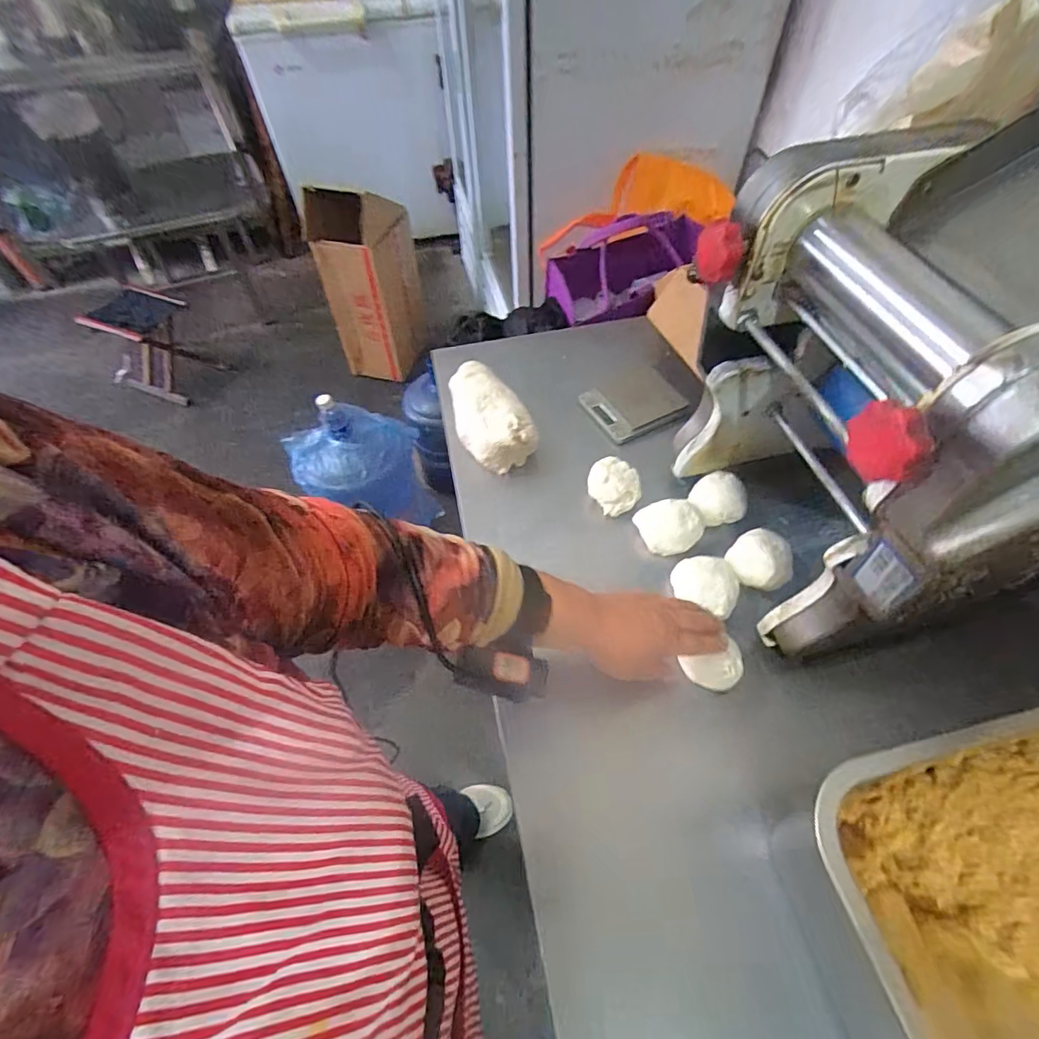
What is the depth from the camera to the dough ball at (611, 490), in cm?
61.6
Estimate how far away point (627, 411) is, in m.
0.724
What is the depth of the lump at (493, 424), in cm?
69.6
